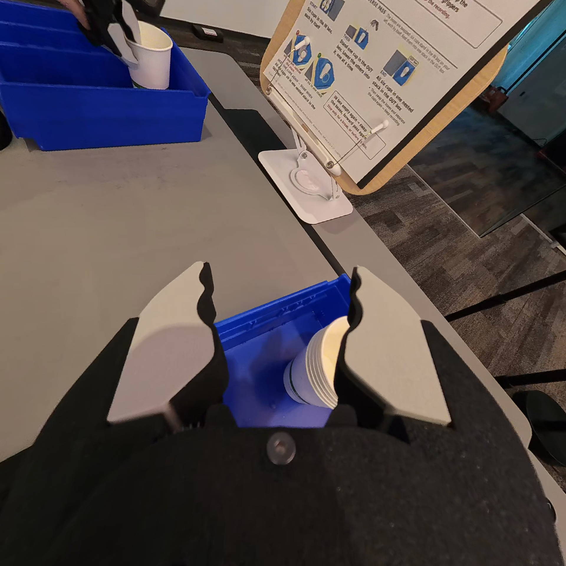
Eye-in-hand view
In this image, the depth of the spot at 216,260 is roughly 39.3 cm.
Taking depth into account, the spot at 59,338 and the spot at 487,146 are 548.8 cm apart.
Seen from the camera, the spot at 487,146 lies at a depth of 381.4 cm.
